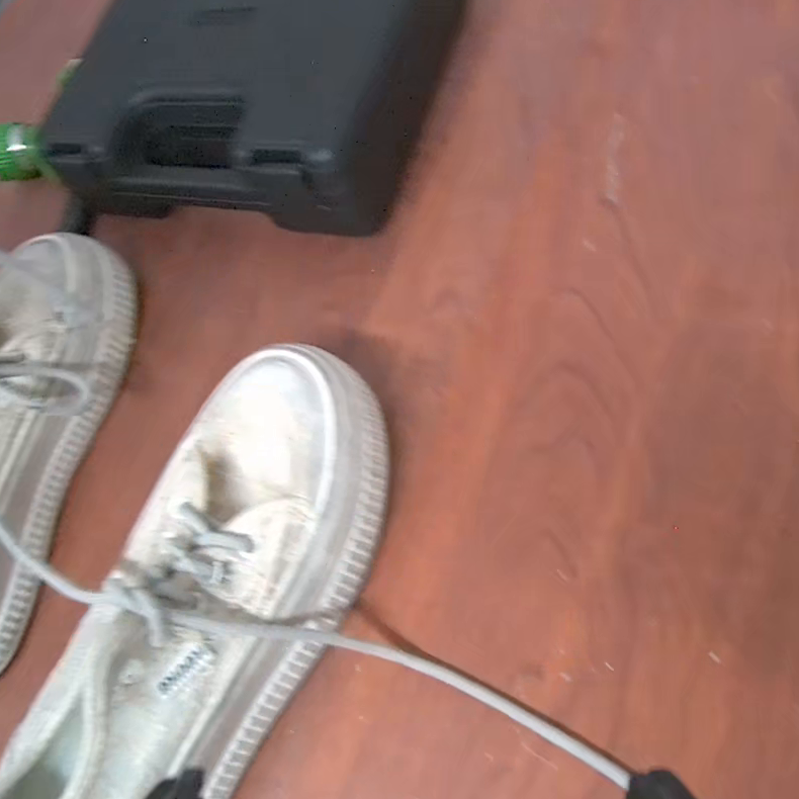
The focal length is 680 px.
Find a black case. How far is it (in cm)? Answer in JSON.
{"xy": [253, 83], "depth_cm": 35.6}
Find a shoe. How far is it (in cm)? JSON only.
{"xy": [253, 538], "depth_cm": 27.8}
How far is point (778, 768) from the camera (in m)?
0.23
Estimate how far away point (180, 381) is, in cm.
37.8
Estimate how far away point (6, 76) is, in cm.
58.0
